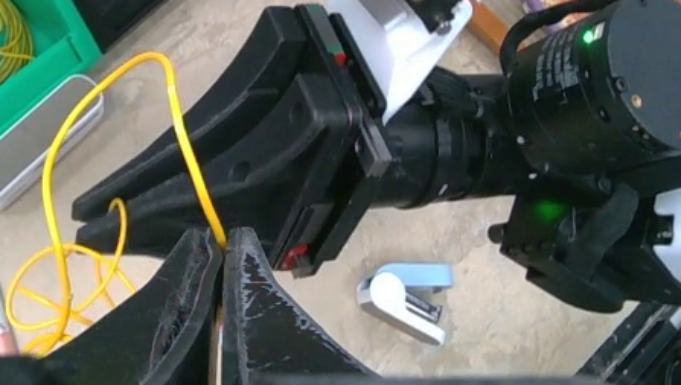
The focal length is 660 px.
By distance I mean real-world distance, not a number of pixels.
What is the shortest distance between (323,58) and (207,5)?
30.3cm

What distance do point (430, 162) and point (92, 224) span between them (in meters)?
0.14

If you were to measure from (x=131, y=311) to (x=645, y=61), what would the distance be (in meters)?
0.19

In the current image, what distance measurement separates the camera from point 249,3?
0.51 m

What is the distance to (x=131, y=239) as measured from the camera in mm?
257

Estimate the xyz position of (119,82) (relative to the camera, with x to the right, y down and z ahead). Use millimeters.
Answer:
(-161, -79, 456)

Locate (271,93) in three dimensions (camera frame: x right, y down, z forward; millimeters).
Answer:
(-26, -37, 242)

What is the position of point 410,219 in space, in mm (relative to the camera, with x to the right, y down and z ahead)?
(50, 20, 507)

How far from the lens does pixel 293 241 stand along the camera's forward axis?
262mm

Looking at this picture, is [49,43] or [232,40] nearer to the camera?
[49,43]

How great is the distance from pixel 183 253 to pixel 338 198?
131 millimetres

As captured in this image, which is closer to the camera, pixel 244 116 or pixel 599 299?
pixel 244 116

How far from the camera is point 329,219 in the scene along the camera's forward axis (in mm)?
256

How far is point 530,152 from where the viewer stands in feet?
0.86

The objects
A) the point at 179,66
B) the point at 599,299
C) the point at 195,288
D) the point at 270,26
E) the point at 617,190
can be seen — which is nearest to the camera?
the point at 195,288

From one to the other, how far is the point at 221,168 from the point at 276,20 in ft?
0.19

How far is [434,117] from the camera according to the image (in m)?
0.26

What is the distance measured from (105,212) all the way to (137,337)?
187 mm

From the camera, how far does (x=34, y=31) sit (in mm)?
439

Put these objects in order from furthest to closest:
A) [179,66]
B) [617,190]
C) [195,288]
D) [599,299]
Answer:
[179,66], [599,299], [617,190], [195,288]

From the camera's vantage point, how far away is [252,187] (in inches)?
9.20

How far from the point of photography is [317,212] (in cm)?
25.1

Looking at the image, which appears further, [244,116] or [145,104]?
[145,104]
